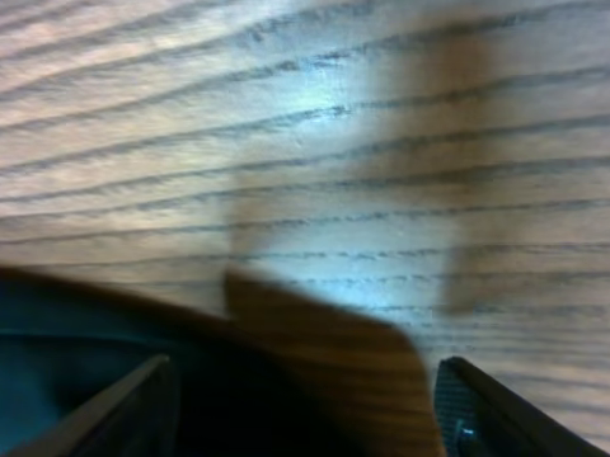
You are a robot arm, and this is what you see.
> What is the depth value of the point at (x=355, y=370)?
That's 12.1 centimeters.
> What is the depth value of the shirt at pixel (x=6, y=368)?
That's 13.9 centimeters.
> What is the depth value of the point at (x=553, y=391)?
That's 11.1 centimeters.
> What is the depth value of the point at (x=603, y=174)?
That's 8.7 centimeters.
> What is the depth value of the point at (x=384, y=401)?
That's 12.4 centimeters.
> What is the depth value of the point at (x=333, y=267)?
That's 10.9 centimeters.
